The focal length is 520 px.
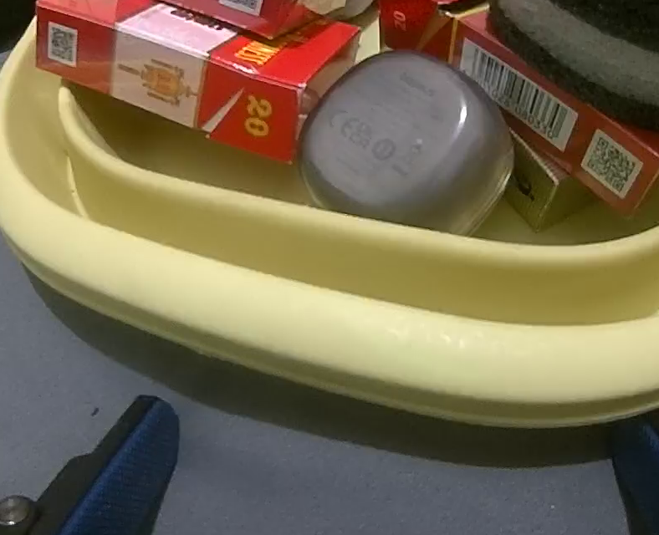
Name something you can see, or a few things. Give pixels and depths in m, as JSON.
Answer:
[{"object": "grey case", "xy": [406, 140], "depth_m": 0.106}, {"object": "yellow basin", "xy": [398, 325], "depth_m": 0.081}]

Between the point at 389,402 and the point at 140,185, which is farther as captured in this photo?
the point at 140,185

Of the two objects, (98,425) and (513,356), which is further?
(98,425)

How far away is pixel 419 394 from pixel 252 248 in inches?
1.90

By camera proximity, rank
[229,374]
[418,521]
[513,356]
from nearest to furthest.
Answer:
[513,356]
[418,521]
[229,374]

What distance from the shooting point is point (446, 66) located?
10.9cm

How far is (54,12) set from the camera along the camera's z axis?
120mm

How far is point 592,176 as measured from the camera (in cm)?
10.3

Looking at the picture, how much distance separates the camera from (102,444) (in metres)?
0.092

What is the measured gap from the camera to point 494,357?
0.251 ft

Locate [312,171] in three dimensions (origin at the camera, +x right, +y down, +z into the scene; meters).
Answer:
(-0.004, -0.022, 0.115)

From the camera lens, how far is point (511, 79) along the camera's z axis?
0.105m

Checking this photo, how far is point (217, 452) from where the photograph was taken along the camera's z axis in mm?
108

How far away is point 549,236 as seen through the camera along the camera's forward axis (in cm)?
12.2

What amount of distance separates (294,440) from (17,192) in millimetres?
86

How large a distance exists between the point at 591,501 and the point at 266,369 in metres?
0.076

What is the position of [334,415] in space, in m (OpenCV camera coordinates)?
(0.001, 0.033, 0.110)

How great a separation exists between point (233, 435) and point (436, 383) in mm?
53
